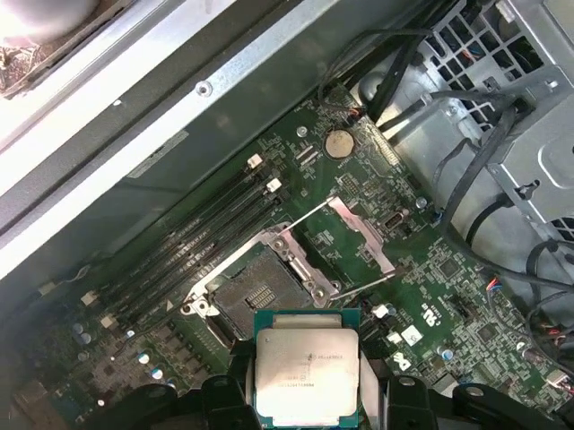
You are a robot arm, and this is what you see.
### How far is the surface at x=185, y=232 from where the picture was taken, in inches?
10.2

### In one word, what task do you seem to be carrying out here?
Assembly

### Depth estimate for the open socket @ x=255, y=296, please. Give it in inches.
10.3

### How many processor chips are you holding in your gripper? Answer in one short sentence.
I am holding one processor chip.

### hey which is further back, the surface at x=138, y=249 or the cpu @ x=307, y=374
surface at x=138, y=249

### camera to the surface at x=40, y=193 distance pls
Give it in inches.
4.2

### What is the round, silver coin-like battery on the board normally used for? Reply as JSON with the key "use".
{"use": "keeping the clock and firmware settings powered when the computer is off"}

